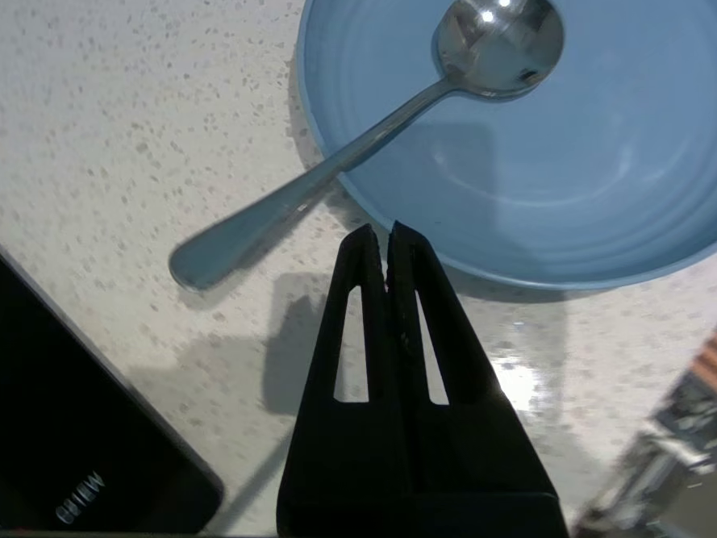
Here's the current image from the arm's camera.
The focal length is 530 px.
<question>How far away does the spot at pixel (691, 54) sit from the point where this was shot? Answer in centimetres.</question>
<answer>roughly 21.9 cm</answer>
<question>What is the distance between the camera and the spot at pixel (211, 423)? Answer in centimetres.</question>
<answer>roughly 19.9 cm</answer>
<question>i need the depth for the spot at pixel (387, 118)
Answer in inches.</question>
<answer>roughly 8.2 in</answer>
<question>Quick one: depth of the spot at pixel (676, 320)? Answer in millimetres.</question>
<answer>roughly 202 mm</answer>
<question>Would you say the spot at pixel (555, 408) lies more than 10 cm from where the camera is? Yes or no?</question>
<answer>yes</answer>
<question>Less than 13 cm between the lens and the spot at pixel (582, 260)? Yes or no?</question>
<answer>no</answer>
